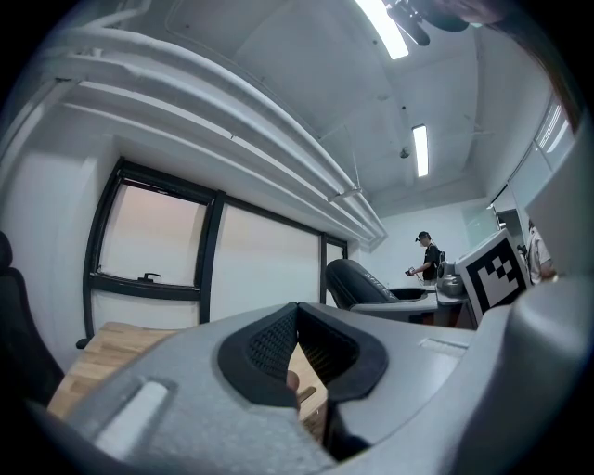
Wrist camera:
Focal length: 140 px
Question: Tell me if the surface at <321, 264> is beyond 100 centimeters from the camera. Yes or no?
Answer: Yes

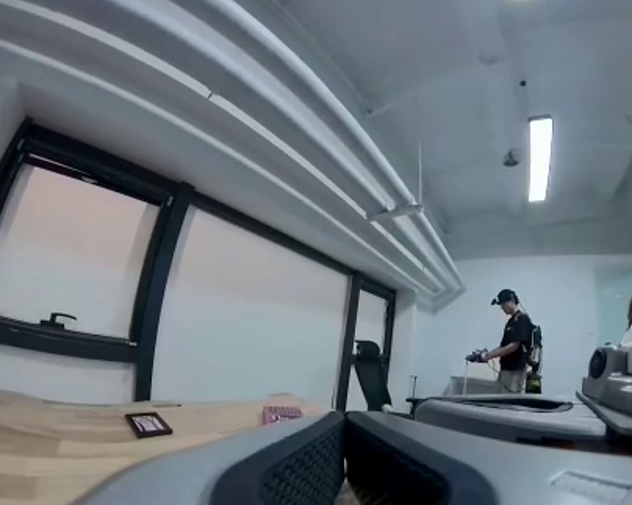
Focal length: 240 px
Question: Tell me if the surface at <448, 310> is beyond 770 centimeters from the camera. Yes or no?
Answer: No

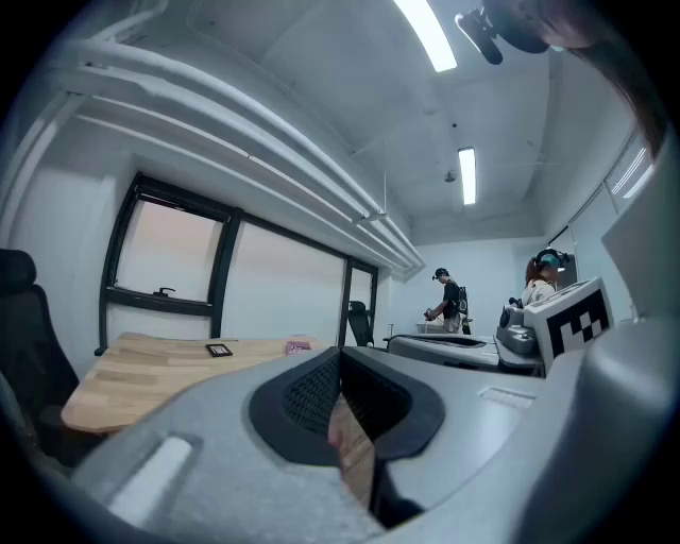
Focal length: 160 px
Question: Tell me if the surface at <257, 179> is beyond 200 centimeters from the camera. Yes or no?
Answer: No

